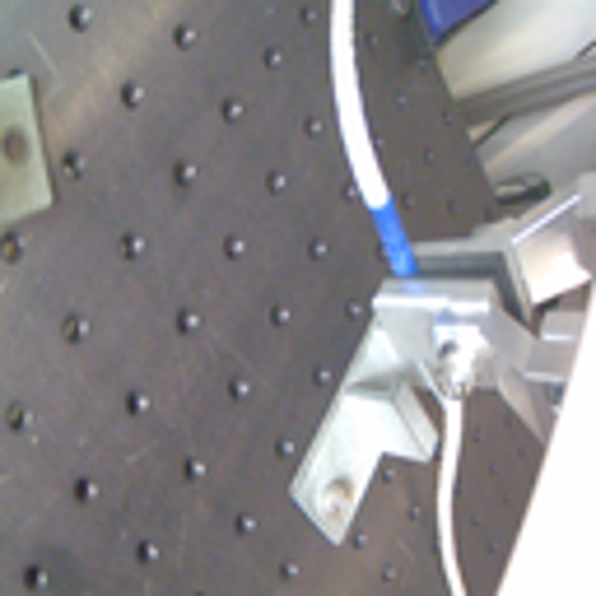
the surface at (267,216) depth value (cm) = 17
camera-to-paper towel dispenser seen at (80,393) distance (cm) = not in frame
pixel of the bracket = (370,430)
